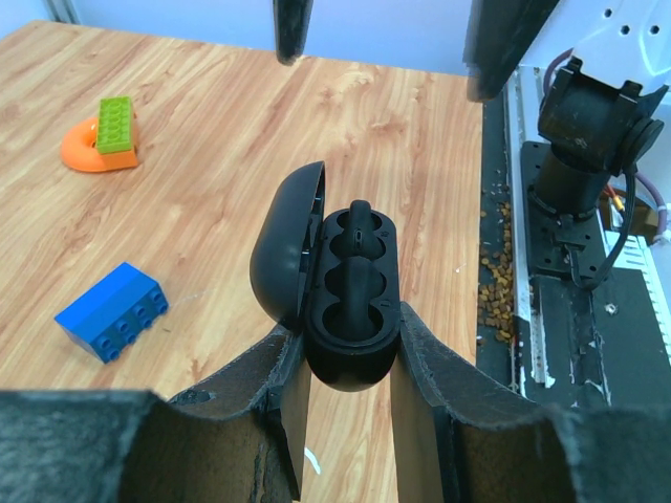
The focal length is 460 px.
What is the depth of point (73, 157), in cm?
47.3
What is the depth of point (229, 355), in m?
0.34
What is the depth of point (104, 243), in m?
0.41
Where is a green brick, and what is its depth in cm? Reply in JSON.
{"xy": [115, 107], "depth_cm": 50.0}
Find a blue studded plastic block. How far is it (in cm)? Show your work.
Location: (103, 320)
Opposite edges: (92, 287), (138, 336)
Size in pixels = √((138 − 92)² + (336 − 287)²) = 67 px
True size ≈ 4.9 cm
Distance from the camera = focal length × true size / size in pixels = 460 × 4.9 / 67 = 33.6 cm
